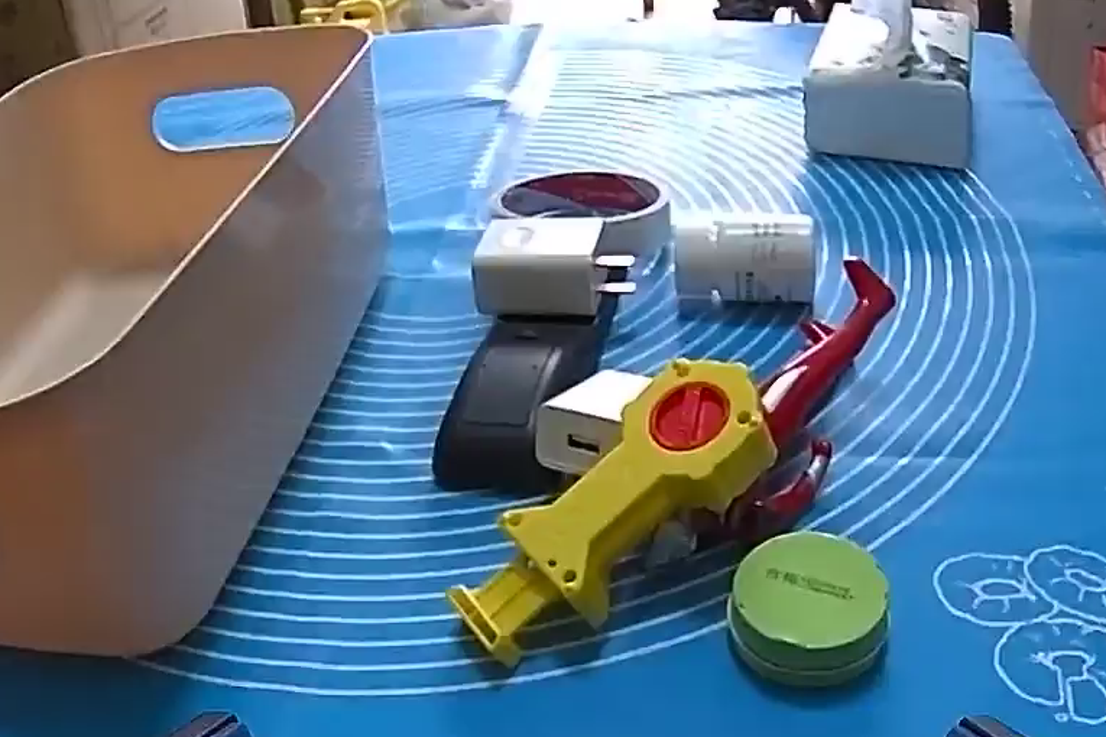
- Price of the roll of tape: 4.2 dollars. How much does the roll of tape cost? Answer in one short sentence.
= The roll of tape costs 4.2 dollars.
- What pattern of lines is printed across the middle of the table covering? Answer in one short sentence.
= It has many white curved lines arranged in concentric arcs.
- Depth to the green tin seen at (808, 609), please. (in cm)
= 31.3
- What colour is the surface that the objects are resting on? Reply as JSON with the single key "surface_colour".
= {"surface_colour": "blue"}
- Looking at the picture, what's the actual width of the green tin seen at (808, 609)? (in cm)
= 4.8
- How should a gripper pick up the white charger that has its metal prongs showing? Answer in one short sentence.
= Grip it by its white plastic body and avoid bending the metal prongs.
